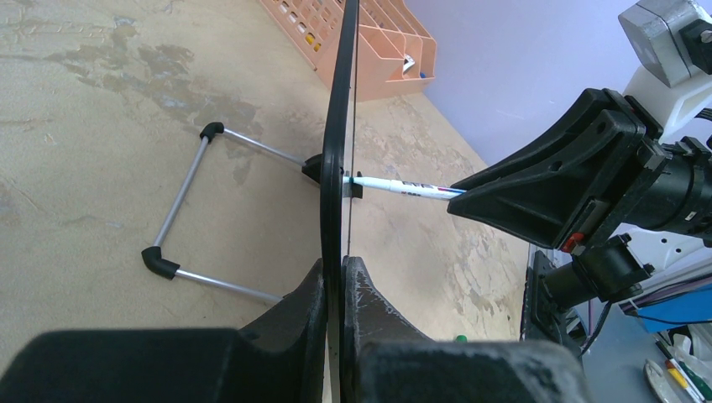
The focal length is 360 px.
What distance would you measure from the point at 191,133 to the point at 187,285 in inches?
5.63

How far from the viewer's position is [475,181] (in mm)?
273

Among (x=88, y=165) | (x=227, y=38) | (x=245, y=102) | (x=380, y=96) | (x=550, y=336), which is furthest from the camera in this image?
(x=380, y=96)

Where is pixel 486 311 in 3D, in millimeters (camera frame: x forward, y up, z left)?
(462, -137, -161)

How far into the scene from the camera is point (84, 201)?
0.757 feet

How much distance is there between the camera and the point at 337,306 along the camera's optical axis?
10.3 centimetres

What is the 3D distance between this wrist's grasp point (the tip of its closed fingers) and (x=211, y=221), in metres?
0.174

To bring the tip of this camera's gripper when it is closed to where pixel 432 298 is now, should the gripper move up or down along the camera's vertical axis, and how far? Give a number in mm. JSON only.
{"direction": "down", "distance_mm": 80}

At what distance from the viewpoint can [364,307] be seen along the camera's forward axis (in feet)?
0.297

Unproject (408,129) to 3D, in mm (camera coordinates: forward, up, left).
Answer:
(625, 131, -81)

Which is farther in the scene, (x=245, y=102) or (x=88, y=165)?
(x=245, y=102)

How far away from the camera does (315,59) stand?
52.0 cm

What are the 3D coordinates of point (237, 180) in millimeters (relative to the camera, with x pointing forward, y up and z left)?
(321, 22, 111)

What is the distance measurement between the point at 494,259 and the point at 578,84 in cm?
40.5

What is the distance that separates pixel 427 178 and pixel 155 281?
0.420 m

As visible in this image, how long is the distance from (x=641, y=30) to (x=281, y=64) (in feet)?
1.308

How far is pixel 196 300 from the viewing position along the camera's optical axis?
0.794 feet

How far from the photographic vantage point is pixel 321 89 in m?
0.509

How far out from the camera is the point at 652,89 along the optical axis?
0.208 meters

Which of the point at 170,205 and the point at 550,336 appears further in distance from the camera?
the point at 550,336

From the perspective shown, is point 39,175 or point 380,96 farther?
point 380,96

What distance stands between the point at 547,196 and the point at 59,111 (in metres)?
0.346

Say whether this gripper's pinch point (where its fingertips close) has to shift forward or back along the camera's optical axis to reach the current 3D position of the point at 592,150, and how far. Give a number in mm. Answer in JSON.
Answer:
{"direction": "forward", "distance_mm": 62}

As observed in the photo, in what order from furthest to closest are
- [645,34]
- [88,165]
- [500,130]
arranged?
1. [500,130]
2. [88,165]
3. [645,34]

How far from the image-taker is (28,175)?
0.219 m

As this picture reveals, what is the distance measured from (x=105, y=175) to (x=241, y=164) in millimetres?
111

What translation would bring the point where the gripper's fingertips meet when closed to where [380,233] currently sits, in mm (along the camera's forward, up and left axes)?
(265, -8, -30)
